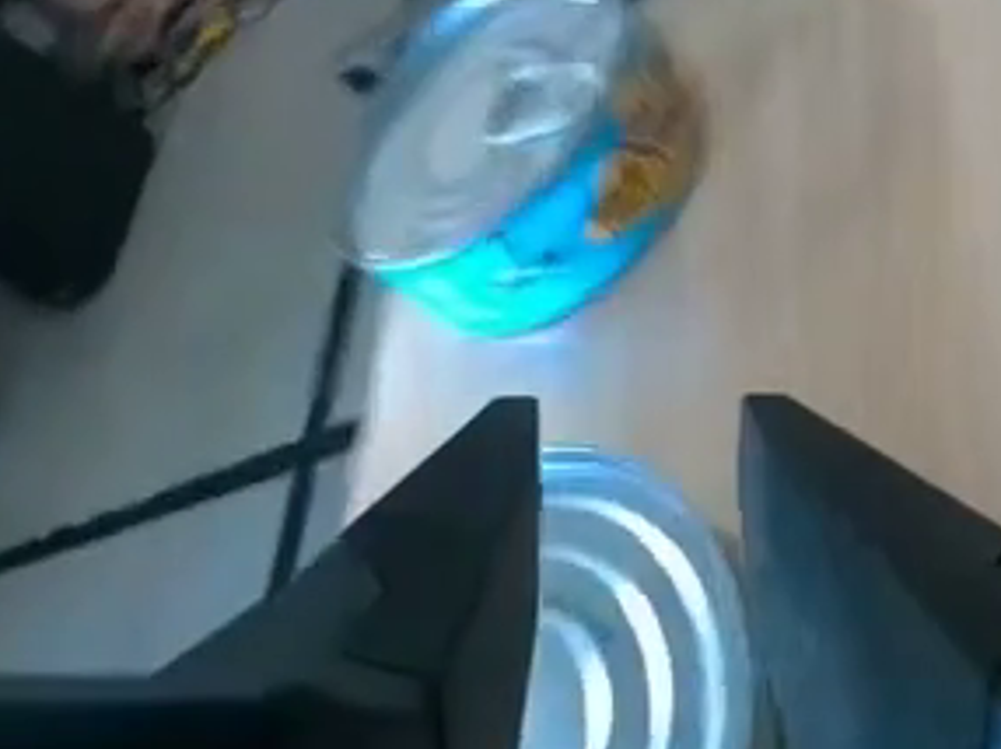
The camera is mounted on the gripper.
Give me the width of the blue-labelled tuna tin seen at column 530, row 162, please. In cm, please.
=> 7.4
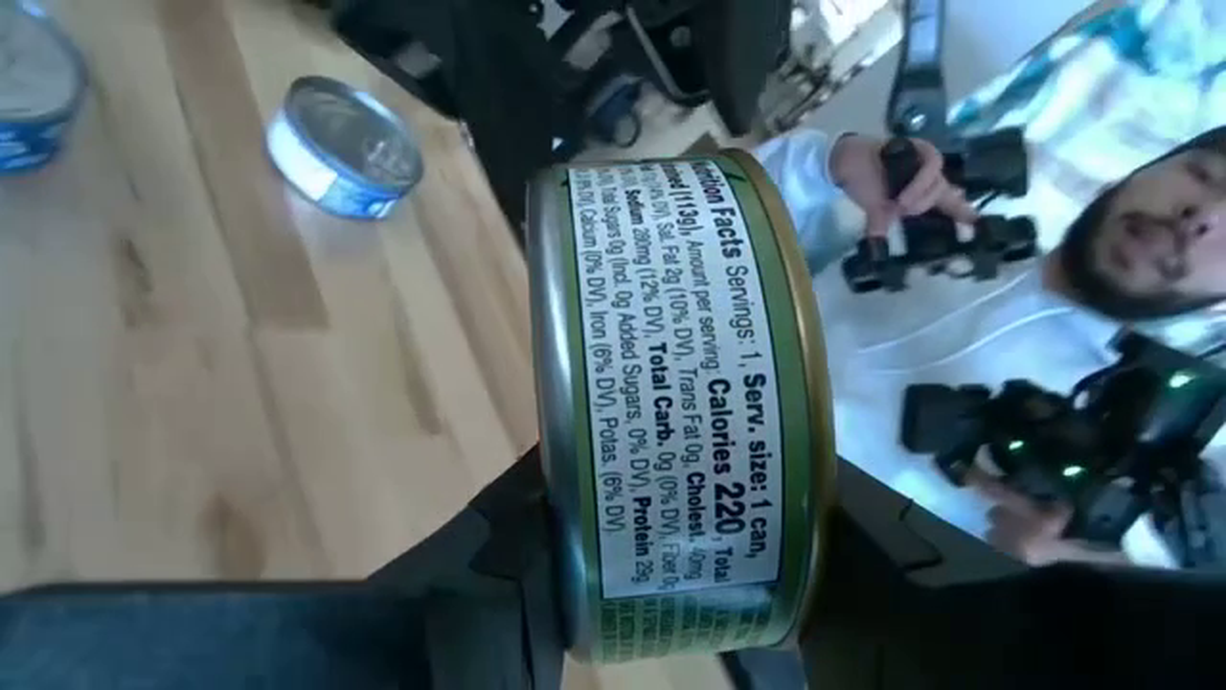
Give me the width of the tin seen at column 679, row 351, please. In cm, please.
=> 3.4
